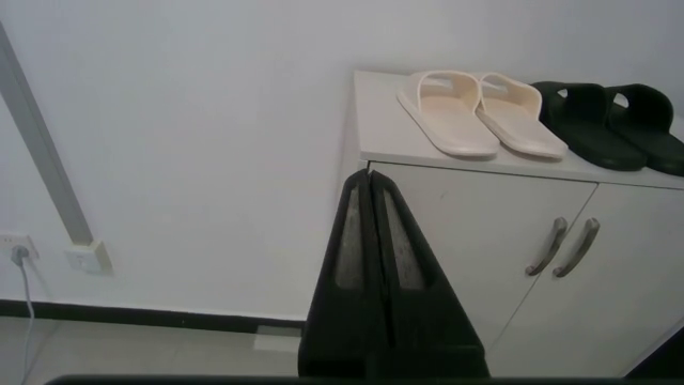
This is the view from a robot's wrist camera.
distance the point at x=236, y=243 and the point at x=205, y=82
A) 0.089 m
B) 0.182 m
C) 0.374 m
C)

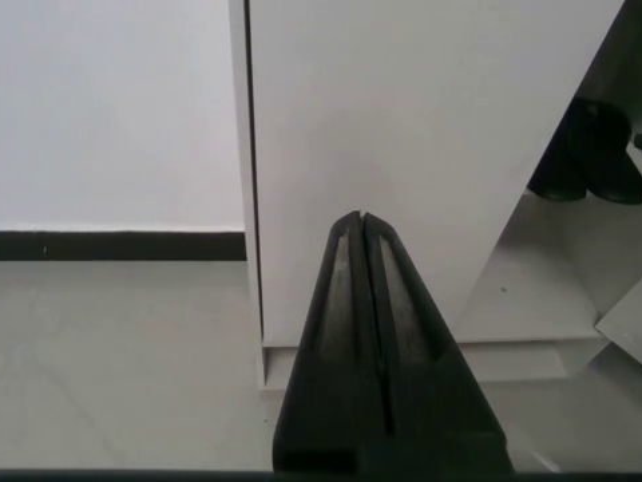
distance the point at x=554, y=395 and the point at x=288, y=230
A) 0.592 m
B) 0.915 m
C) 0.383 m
A)

